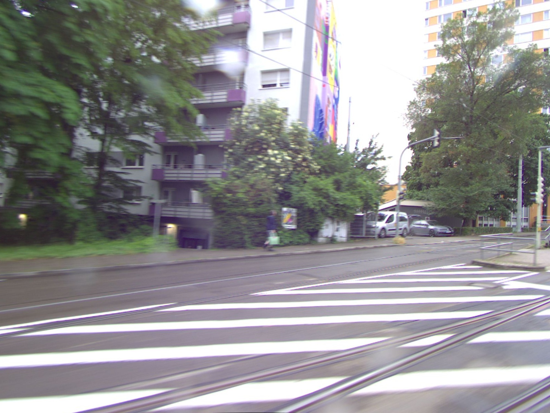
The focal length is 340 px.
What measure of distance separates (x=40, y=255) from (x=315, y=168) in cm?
1383

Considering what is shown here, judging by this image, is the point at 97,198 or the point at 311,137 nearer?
the point at 97,198

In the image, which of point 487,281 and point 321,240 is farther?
point 321,240

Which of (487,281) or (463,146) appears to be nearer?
(487,281)

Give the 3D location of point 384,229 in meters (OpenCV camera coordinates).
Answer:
(7.46, 1.53, 23.53)

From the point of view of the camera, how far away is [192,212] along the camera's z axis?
24255 mm

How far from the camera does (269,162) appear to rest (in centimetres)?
1730

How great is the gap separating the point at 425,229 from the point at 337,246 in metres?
17.4

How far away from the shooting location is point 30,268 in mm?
8669

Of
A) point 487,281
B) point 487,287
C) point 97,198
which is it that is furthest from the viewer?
point 97,198

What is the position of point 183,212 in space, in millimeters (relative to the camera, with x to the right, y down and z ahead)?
(-6710, 402, 24484)

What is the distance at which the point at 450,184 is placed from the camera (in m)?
29.6

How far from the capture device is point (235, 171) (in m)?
17.9

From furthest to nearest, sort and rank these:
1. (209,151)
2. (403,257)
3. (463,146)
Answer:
1. (463,146)
2. (209,151)
3. (403,257)

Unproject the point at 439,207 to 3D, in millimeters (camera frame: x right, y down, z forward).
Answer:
(14435, 118, 30700)

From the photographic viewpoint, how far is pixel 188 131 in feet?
61.4

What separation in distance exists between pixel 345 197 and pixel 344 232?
2367mm

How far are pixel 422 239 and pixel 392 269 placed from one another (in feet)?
44.5

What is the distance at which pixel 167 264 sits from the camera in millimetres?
10664

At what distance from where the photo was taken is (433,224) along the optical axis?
29.7 meters

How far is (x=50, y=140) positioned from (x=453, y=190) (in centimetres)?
2891

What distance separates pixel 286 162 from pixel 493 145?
2686 cm

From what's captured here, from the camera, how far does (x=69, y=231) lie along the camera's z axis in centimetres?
1586
